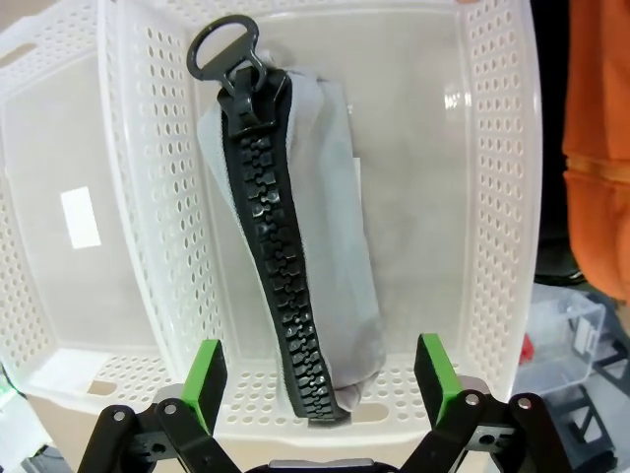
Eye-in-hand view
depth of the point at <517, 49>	6 in
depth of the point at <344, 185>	9 in
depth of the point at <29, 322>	11 in
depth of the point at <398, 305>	10 in
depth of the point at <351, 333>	9 in
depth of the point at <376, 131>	9 in
